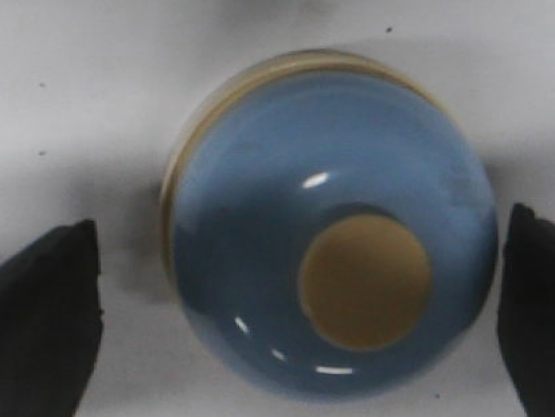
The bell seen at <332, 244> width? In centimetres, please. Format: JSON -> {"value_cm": 6}
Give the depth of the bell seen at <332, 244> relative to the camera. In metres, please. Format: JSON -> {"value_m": 0.10}
